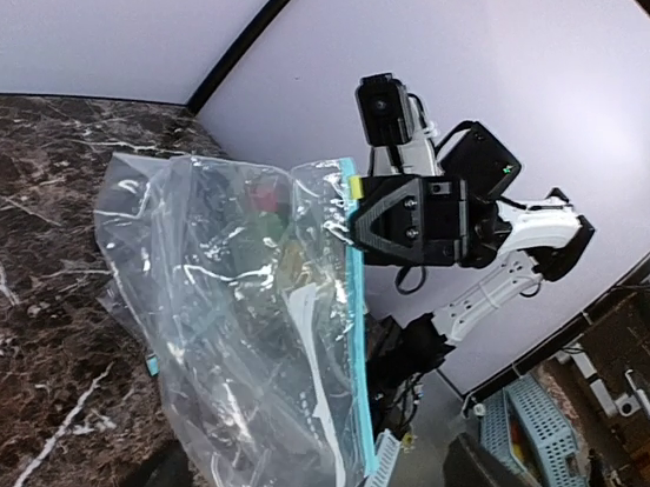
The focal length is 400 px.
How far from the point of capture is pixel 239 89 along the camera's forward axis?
37.50 inches

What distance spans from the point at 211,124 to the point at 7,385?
0.854 m

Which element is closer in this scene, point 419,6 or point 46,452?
point 46,452

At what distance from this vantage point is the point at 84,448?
281 millimetres

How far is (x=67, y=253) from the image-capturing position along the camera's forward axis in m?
0.405

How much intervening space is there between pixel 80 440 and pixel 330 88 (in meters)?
0.824

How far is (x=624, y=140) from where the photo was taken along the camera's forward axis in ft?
2.187

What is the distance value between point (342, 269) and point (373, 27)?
2.507 ft

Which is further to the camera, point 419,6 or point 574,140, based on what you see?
point 419,6

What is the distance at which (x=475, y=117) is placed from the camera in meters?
0.779

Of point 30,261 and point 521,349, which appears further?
point 521,349

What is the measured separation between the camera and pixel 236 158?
0.993 metres

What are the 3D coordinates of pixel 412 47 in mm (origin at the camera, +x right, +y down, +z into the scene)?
(192, -422, 791)

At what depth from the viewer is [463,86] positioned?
773 millimetres

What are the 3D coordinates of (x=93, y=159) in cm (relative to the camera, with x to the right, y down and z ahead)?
(-35.4, -13.0, 54.2)

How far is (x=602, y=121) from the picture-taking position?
678 millimetres

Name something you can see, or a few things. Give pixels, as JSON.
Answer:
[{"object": "bag", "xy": [249, 317]}]

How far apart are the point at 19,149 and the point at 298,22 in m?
0.686
